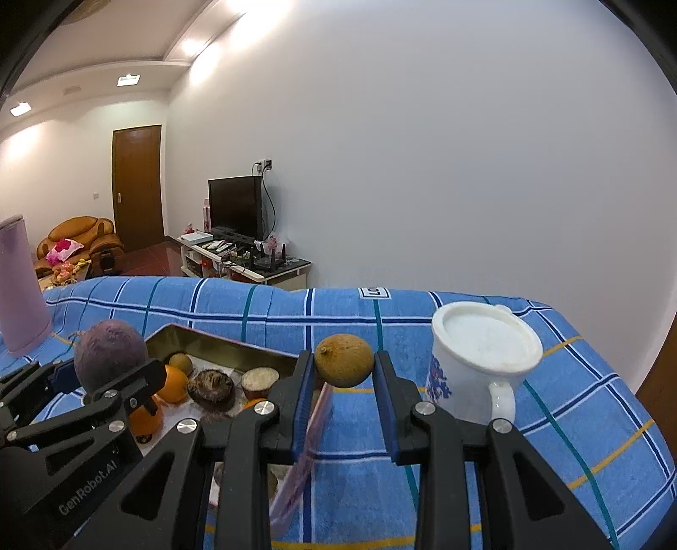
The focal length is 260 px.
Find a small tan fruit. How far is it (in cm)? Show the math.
Location: (344, 359)
Endpoints: (315, 360), (373, 360)
Apparent span = 373 - 315 = 58 px
True span ≈ 2.6 cm
Depth = focal length · true span / apparent span = 260 · 2.6 / 58 = 11.7 cm
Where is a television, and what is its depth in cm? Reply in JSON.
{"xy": [236, 210], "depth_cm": 176.9}
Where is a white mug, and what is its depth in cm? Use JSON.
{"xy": [485, 350], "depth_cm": 16.8}
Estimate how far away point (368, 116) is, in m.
1.10
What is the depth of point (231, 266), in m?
1.51
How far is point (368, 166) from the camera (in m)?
1.21
